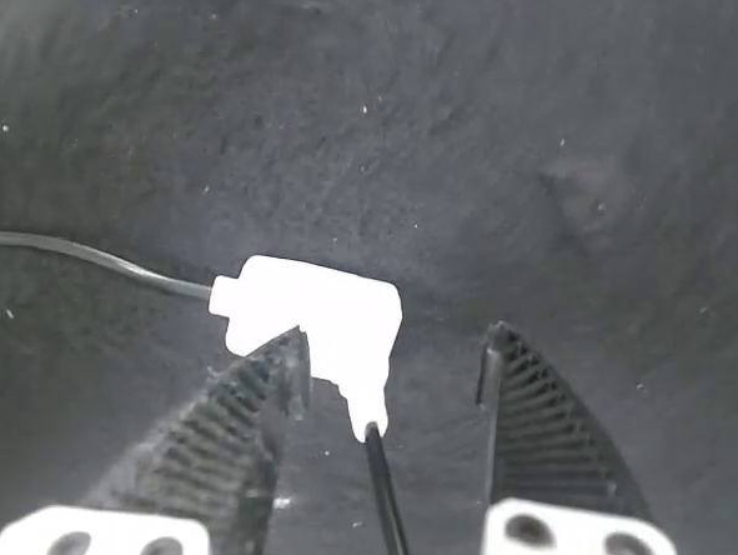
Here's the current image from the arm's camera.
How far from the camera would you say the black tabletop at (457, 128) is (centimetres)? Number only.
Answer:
16.7
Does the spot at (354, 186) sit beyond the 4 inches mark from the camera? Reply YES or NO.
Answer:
YES.
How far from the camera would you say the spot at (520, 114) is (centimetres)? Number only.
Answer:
16.6
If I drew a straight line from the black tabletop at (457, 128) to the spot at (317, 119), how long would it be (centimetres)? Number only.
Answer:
4.1
